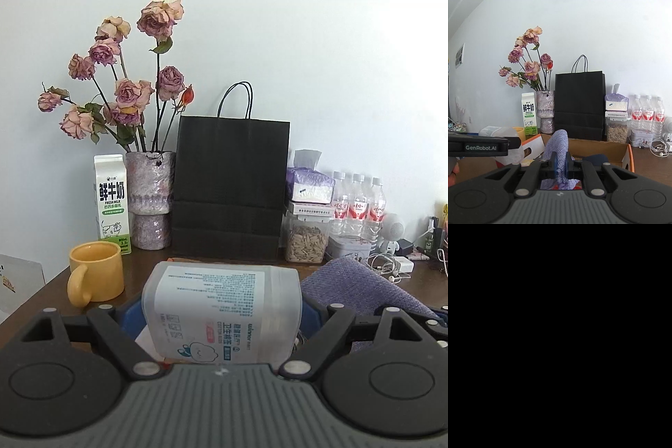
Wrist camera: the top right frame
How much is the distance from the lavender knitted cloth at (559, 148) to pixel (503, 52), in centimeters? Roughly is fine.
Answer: Around 110 cm.
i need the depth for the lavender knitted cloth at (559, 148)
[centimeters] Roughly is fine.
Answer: Its depth is about 14 cm.
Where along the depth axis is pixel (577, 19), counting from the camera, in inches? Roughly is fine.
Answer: Depth: 25 in.
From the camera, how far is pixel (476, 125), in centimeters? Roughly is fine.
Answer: Close to 133 cm.
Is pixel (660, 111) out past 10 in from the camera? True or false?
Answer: true
